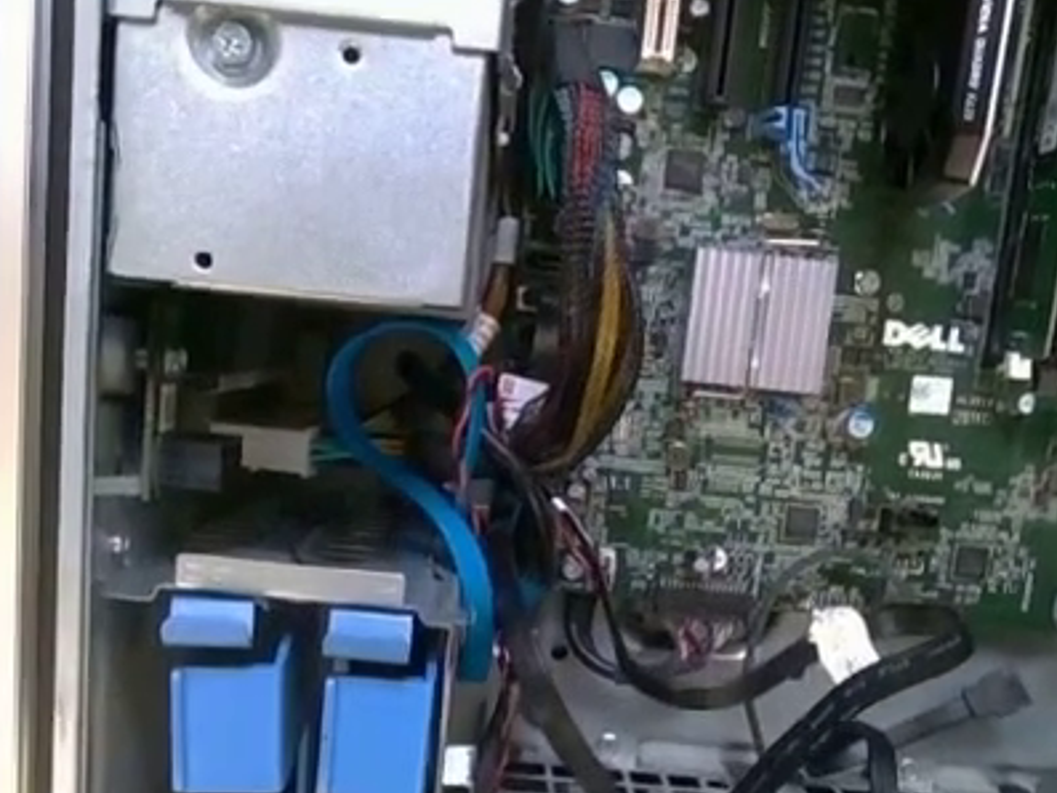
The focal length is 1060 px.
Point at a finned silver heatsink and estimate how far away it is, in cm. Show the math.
Position in the image: (760, 320)
Endpoints: (756, 389), (763, 250)
Size in pixels = sqrt((763 - 756)**2 + (389 - 250)**2) = 139 px
Physical size ~ 4.1 cm
Depth = focal length * physical size / size in pixels = 1060 * 4.1 / 139 = 31.3 cm
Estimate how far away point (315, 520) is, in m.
0.242
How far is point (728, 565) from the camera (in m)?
0.341
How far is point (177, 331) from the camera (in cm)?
21.5
